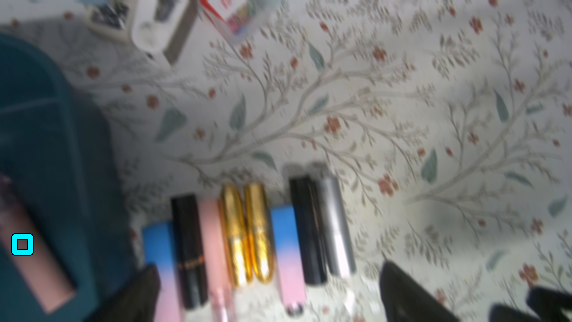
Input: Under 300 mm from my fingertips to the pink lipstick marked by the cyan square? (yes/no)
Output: yes
